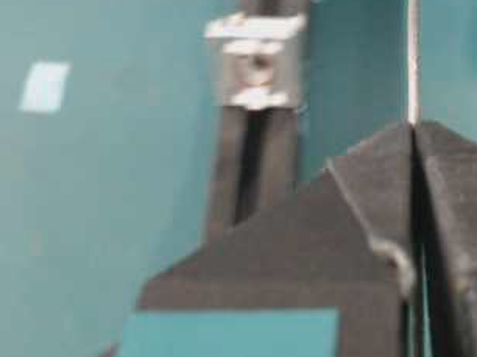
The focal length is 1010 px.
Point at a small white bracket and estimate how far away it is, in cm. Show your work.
Location: (257, 50)
Edge pixels: (216, 60), (300, 63)
Span in the image = sqrt((300 - 216)^2 + (63 - 60)^2) = 84 px
Actual span ≈ 2.0 cm
Depth = focal length * actual span / span in the image = 1010 * 2.0 / 84 = 24.0 cm
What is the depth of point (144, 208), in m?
0.276
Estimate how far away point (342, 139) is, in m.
0.293
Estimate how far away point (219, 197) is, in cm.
23.7
